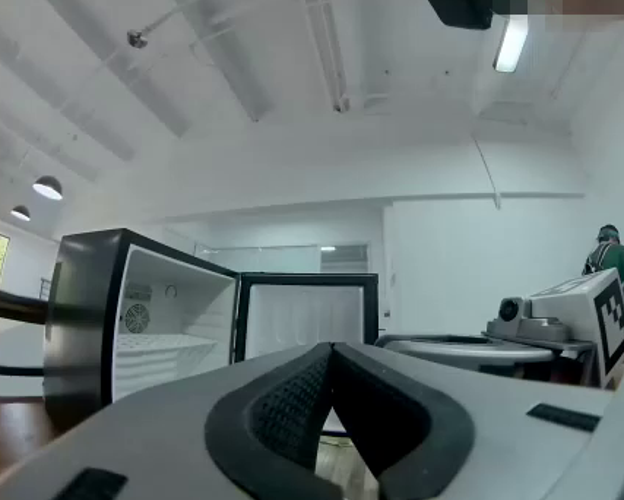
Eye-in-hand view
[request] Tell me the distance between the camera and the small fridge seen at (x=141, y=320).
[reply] It's roughly 0.63 m from the lens.
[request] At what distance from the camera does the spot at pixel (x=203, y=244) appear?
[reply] 4.11 m or so.
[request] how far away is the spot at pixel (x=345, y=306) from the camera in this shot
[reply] Its depth is about 0.67 m.
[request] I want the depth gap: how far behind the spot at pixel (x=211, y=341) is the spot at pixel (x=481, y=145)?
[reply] 1.40 m behind.
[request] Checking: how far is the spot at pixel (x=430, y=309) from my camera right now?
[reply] Looks like 2.01 m.
